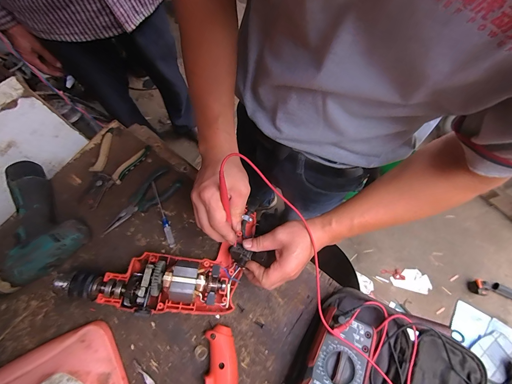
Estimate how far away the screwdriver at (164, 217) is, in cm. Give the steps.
Edges: (152, 182), (172, 247)
True size across the view ≈ 12.6 cm
Size in pixels = √((172 − 152)² + (247 − 182)²) = 68 px
Focal length ≈ 260 px
Depth = focal length × true size / size in pixels = 260 × 12.6 / 68 = 48.2 cm
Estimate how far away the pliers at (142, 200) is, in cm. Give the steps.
Edges: (103, 234), (169, 168)
True size across the view ≈ 17.3 cm
Size in pixels = √((169 − 103)² + (234 − 168)²) = 93 px
Depth = focal length × true size / size in pixels = 260 × 17.3 / 93 = 48.4 cm
